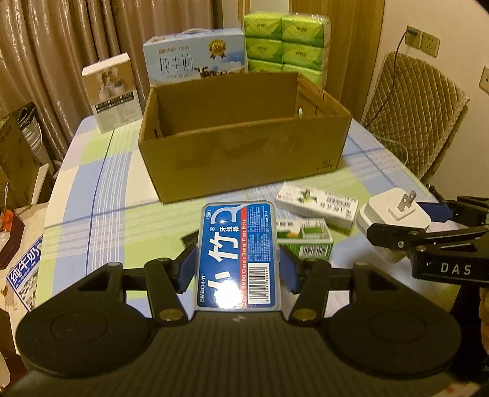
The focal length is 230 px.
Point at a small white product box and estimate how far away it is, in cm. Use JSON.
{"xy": [335, 208], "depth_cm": 30.4}
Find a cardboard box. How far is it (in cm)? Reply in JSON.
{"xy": [228, 132], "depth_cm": 29.6}
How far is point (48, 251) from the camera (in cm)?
29.8
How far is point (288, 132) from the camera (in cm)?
32.0
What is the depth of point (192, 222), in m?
0.348
